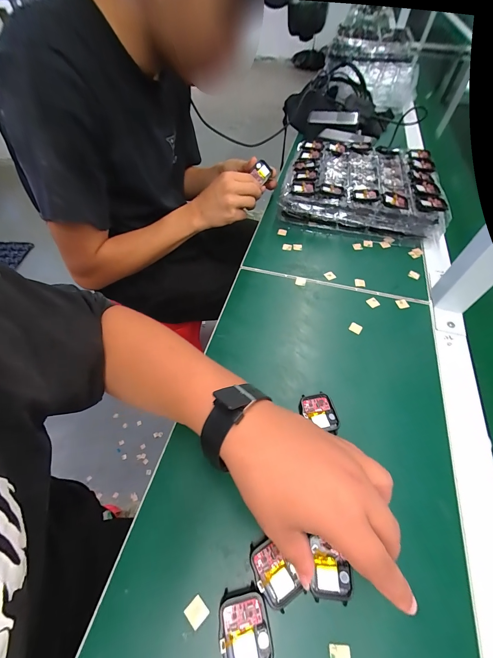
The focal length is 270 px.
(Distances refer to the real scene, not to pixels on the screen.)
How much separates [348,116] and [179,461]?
90.8 centimetres

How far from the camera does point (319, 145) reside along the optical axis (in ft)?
1.94

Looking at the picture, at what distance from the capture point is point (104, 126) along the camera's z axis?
0.37 m

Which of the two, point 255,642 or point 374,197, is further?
point 374,197

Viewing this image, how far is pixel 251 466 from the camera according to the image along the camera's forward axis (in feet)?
0.59

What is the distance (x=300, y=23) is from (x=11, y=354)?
1.559 ft

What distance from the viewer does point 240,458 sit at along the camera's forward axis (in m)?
0.18

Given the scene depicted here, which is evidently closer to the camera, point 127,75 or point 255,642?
point 255,642

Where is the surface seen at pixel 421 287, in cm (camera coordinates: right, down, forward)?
(27.9, -6.5, 42.7)

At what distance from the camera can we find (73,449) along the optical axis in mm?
911

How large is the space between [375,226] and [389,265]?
0.275ft

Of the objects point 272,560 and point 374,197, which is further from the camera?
point 374,197

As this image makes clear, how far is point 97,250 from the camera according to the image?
476mm

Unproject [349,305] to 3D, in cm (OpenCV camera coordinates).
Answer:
(15.5, -3.5, 40.3)

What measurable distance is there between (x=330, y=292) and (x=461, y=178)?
199.7 centimetres

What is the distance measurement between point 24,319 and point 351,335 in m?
0.36

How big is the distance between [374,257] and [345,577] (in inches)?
17.31

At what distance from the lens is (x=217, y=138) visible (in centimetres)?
67.8

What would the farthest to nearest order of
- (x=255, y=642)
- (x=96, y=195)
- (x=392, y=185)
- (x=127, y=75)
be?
(x=392, y=185) → (x=96, y=195) → (x=127, y=75) → (x=255, y=642)

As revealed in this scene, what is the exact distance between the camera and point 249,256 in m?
0.47

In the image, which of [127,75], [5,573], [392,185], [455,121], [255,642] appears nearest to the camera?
[5,573]

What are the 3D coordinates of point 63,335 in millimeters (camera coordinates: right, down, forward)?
(-150, 5, 220)

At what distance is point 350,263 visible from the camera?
46.5 centimetres
